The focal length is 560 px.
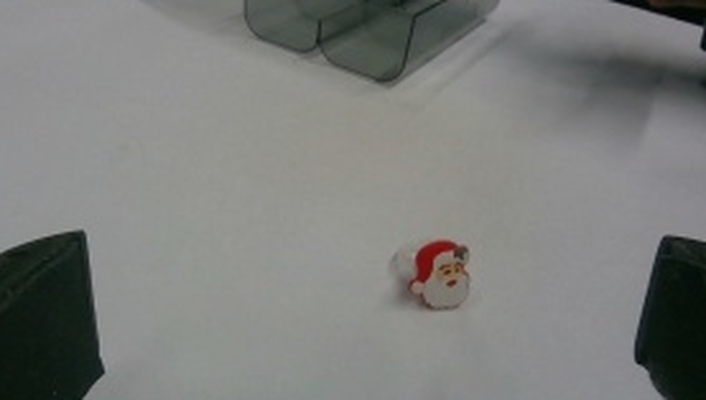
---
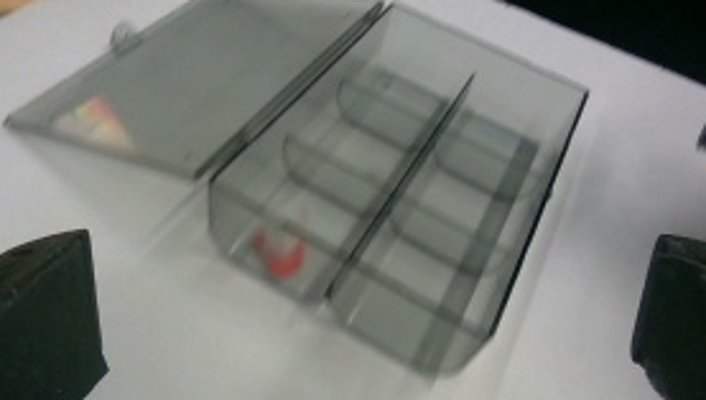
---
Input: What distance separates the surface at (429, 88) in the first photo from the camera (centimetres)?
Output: 35.8 centimeters
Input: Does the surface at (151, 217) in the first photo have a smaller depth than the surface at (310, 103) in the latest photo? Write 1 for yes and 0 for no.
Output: 1
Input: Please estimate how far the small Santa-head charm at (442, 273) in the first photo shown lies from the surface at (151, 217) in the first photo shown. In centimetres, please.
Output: 11.8 centimeters
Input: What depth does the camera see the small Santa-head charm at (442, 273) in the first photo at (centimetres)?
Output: 19.8 centimeters
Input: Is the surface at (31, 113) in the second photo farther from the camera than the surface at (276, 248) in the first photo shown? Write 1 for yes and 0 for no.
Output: 1
